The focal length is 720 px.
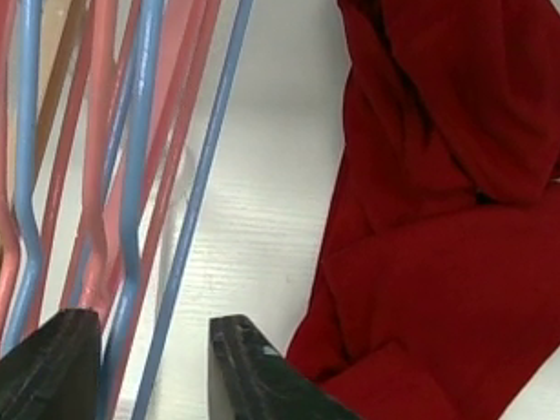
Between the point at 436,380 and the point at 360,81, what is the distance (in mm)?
199

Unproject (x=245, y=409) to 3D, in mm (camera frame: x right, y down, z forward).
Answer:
(-4, 26, 91)

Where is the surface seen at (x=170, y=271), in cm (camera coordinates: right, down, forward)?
(-7.6, 4.2, 48.9)

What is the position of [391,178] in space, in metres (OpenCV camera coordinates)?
(0.069, -0.020, 0.471)

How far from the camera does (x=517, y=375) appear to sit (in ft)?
1.515

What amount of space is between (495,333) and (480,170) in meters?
0.102

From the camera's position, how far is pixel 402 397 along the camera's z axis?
0.422 m

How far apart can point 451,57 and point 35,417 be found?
1.305 ft

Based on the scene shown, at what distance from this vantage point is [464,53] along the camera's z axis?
44.2 centimetres

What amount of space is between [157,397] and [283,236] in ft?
0.458

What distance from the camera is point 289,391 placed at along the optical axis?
0.097m

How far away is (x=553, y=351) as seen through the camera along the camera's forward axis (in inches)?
18.39

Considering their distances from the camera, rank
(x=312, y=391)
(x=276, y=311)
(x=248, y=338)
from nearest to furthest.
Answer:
(x=312, y=391)
(x=248, y=338)
(x=276, y=311)

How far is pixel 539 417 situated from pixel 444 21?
24.8cm

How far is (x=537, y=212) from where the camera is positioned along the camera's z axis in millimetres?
477

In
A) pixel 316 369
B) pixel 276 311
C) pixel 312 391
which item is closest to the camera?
pixel 312 391

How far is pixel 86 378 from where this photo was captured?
0.130 meters

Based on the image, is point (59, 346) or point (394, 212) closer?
point (59, 346)

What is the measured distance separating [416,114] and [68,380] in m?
0.380

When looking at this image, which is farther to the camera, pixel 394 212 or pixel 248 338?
pixel 394 212

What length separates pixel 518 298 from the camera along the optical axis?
0.469 meters

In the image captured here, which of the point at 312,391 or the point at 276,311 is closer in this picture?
the point at 312,391

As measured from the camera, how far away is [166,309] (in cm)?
47.7
